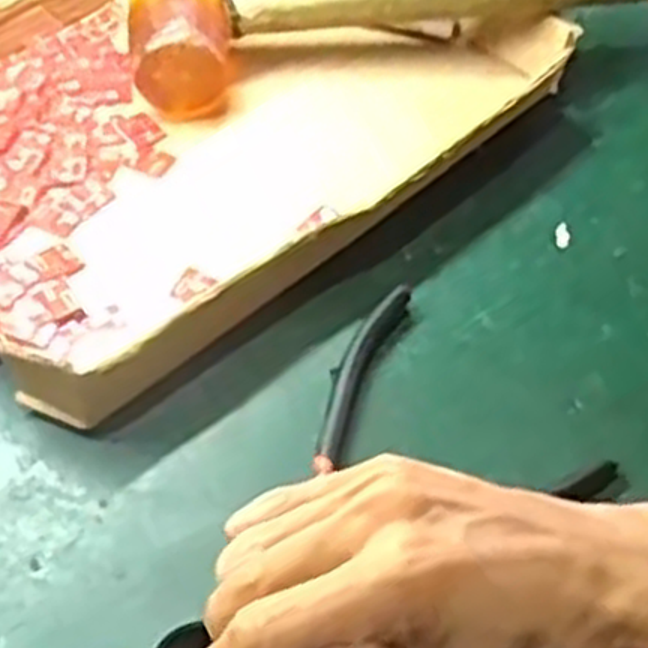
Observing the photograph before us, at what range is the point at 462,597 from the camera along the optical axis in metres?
0.31

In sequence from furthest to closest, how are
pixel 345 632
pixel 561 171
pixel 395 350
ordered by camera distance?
pixel 561 171 → pixel 395 350 → pixel 345 632

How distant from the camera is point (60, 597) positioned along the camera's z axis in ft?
1.42

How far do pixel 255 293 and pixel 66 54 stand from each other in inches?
8.33

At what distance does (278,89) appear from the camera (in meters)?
0.60

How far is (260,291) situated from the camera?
1.583 ft

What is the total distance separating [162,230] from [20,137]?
0.294 ft

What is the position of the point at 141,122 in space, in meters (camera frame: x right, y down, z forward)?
(-0.092, -0.101, 0.579)

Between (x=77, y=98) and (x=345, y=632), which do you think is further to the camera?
(x=77, y=98)

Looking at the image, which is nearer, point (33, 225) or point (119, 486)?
point (119, 486)

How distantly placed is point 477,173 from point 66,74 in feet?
0.72

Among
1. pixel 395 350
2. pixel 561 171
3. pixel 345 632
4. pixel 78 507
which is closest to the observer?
pixel 345 632

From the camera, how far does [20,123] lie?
57.0 cm

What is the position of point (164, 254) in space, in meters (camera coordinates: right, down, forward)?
(-0.074, -0.032, 0.527)

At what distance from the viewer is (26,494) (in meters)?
0.46

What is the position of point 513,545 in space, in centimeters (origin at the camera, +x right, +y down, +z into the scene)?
(5.6, 6.5, 32.7)

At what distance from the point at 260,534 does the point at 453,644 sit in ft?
0.25

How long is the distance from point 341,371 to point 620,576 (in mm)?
185

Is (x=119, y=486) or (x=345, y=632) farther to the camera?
(x=119, y=486)

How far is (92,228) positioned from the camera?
1.748 feet

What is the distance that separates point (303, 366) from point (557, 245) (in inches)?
5.53

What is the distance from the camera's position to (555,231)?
0.55 m

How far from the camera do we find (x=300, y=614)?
31.0 centimetres
